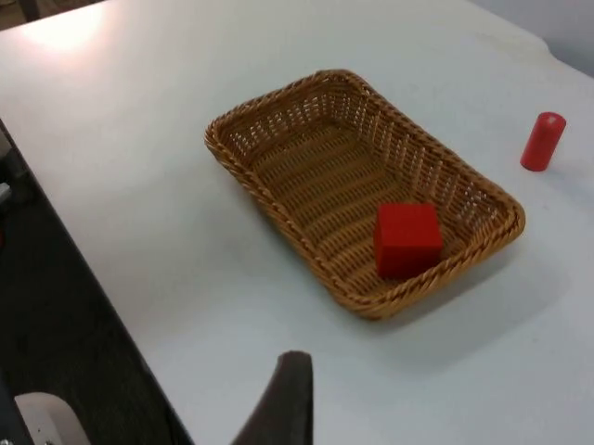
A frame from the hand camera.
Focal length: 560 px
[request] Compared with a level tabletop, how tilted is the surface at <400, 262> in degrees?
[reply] 87
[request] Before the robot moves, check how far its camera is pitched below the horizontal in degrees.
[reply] 46
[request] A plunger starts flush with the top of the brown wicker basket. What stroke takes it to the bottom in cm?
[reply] 5.2
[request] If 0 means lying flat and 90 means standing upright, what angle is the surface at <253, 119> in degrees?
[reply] 74
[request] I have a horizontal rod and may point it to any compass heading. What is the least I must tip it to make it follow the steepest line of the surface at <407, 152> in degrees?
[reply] 74
